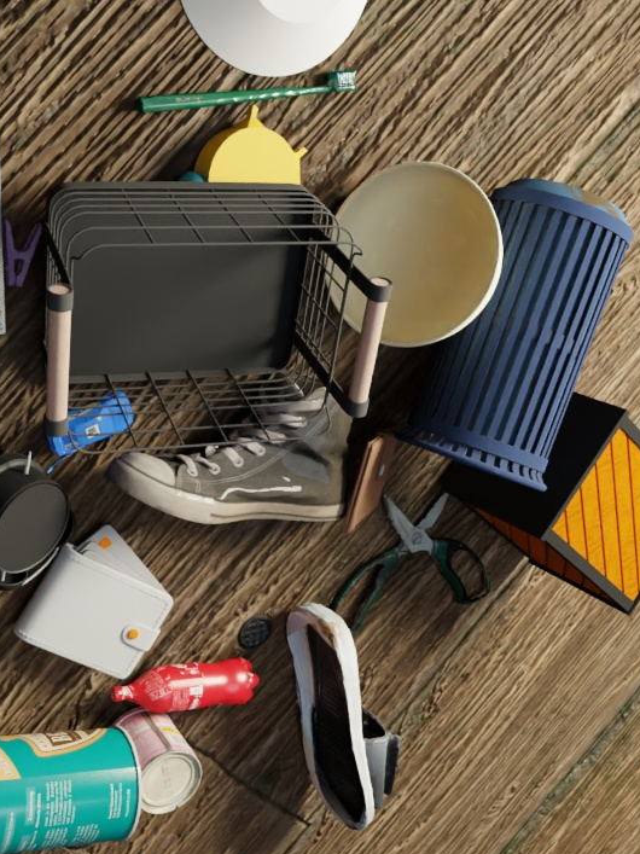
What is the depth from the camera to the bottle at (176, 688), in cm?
101.8
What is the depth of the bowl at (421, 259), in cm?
92.8
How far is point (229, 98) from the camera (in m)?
0.852
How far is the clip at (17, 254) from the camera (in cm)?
82.3
